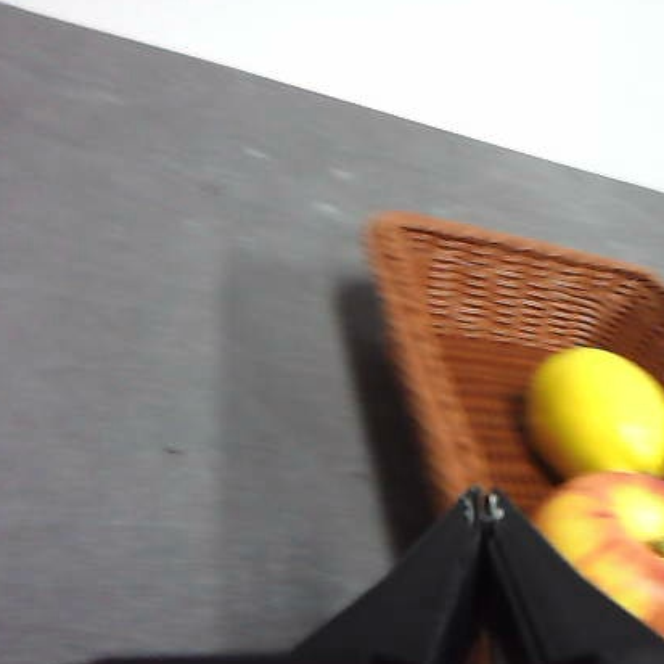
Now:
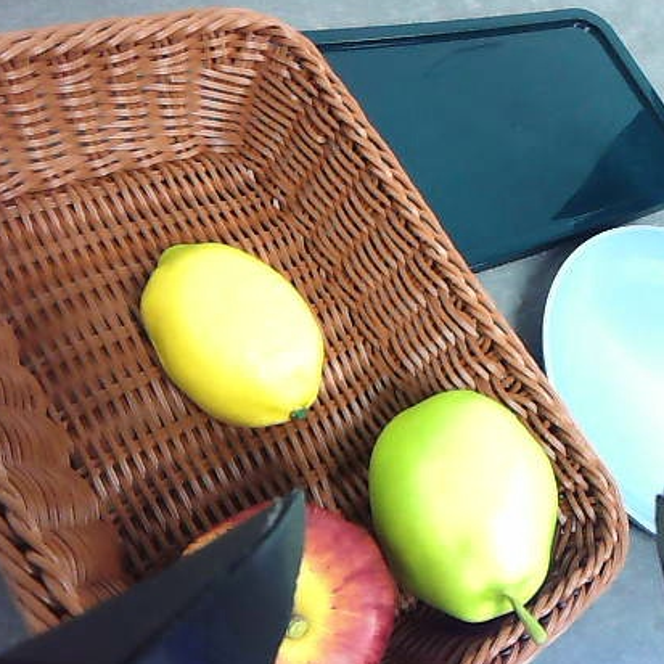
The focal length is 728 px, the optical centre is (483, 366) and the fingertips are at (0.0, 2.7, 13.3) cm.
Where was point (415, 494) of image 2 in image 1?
out of view
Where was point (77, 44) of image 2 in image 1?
[519, 245]
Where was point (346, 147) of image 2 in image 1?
out of view
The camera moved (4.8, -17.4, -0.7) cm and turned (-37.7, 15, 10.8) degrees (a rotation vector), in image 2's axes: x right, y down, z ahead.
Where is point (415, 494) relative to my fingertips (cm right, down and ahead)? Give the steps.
Same point in image 1: out of view, so can't triangulate
Depth ≈ 25.6 cm
Right of the camera = (x − centre x) × depth ÷ focal length = (415 − 483) × 25.6 ÷ 728 = -2.4 cm
Down from the camera = (y − centre y) × depth ÷ focal length = (494 − 366) × 25.6 ÷ 728 = 4.5 cm
Offset = (right, down, depth) − fingertips = (-2.4, 4.5, 25.6) − (0.0, 2.7, 13.3) = (-2.4, 1.8, 12.3) cm
If I closed now, would that point be between the fingertips? no
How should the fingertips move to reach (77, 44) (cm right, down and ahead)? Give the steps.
Same point in image 1: (519, 245)
Lens distortion: small
Without the rotation = (519, 245) rotated by (37.7, -15, -10.8) degrees = (192, -420)
Shift in y = -420 − 44 = -464 px
Pixels from centre = -420 − 366 = -786 px
Depth = (focal length × move down − pixels from centre × move ahead) ÷ shift = (728 × (-17.4) − (-786) × (-0.7)) ÷ (-464) = (-12667.2 − 550.2) ÷ (-464) = -13217.4 ÷ (-464) = 28.5 cm
Right of the camera ≈ -15.8 cm
Down from the camera ≈ -12.5 cm
Offset = (right, down, depth) − fingertips = (-15.8, -12.5, 28.5) − (0.0, 2.7, 13.3) = (-15.8, -15.2, 15.2) cm
If I closed now, would that point be between the fingertips? no
